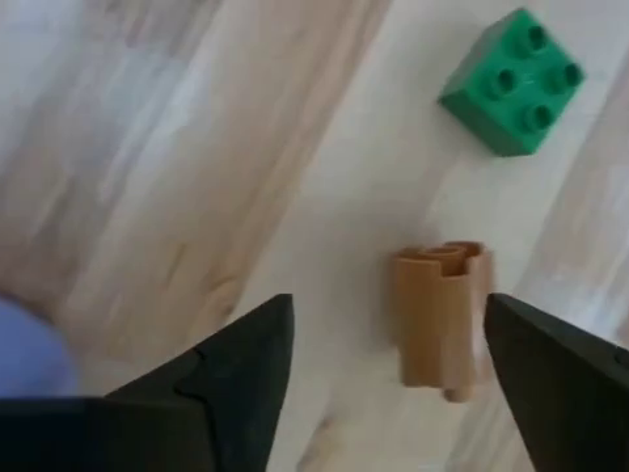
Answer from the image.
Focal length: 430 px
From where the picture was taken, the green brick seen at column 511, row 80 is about 5 inches away.
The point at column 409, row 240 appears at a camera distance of 6 inches.
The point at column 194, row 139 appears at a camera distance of 5 inches.
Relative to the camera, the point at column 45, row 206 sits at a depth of 5 inches.
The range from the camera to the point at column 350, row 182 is 5 inches.
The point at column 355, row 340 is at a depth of 6 inches.
